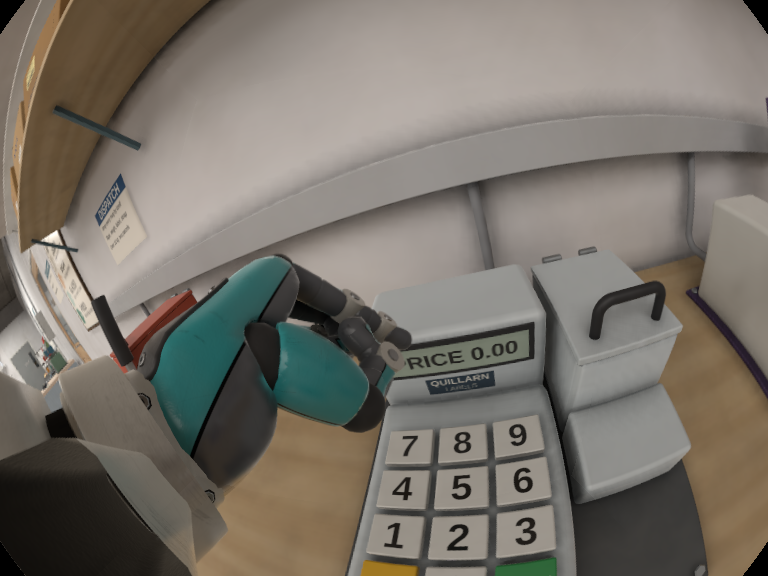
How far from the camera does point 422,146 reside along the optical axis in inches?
14.07

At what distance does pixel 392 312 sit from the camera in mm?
287

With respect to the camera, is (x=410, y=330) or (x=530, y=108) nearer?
(x=410, y=330)

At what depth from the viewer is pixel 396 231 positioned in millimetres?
434

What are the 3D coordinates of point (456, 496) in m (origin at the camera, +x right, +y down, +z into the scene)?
(0.057, 0.165, 0.171)

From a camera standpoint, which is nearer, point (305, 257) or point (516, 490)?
point (516, 490)

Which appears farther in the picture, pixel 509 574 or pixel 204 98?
pixel 204 98

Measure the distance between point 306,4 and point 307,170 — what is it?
0.944ft

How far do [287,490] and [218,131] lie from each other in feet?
1.89

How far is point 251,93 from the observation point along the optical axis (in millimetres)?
340

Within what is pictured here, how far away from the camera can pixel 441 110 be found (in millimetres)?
325

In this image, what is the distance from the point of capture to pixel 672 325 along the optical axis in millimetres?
136

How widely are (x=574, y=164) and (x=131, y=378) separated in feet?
1.59

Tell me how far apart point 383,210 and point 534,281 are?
247 mm

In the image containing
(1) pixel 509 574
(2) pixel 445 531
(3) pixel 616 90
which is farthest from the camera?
(3) pixel 616 90

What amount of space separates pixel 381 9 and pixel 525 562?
60.8 centimetres

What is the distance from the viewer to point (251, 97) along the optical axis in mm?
344

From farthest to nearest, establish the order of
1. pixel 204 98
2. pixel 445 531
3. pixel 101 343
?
pixel 101 343 → pixel 204 98 → pixel 445 531

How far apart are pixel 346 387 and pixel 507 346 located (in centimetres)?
20.6

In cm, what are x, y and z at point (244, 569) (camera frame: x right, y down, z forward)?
(-16.1, 32.4, 17.0)

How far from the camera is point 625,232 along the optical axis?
0.35 meters

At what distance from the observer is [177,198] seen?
465 millimetres

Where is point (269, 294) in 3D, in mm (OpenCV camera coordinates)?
(-29, 2, 66)
